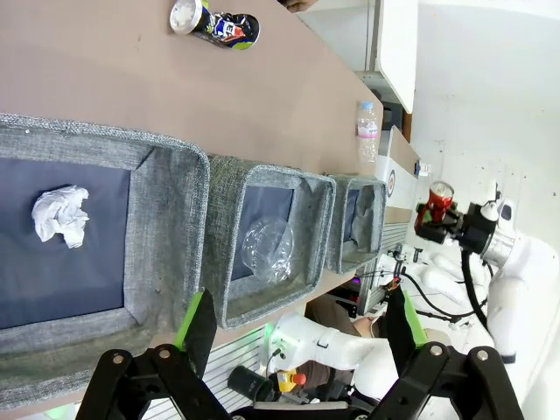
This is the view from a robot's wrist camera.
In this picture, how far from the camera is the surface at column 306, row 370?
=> Approximately 107.8 centimetres
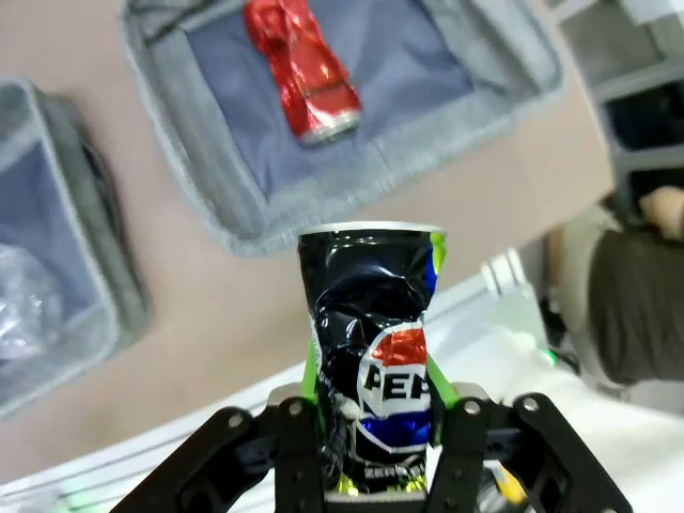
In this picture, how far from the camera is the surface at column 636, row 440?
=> Approximately 22.2 centimetres
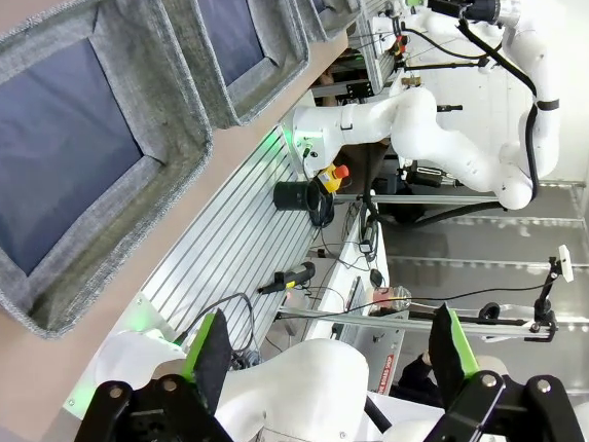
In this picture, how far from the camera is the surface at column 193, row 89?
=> Approximately 38.1 centimetres
